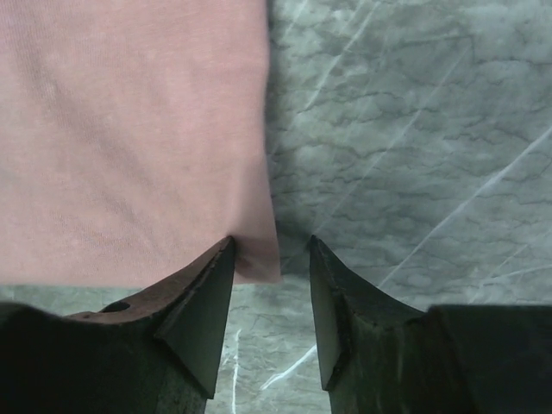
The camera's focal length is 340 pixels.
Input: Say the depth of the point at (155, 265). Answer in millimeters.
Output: 162 millimeters
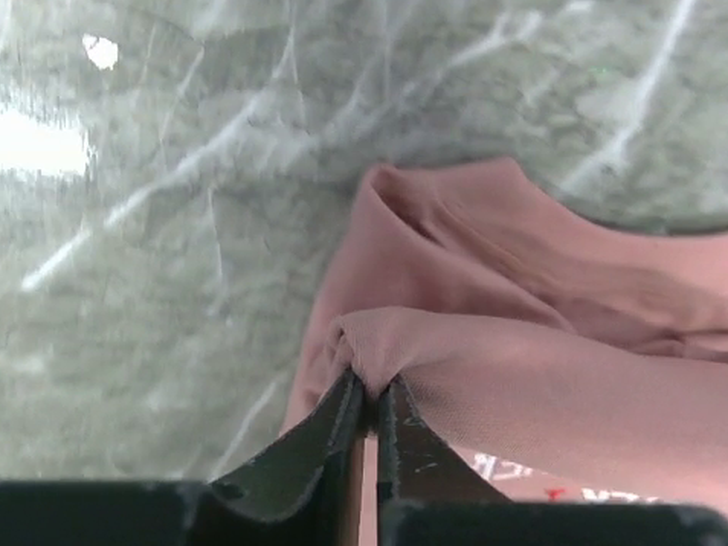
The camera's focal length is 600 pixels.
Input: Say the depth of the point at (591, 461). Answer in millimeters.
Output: 179 millimeters
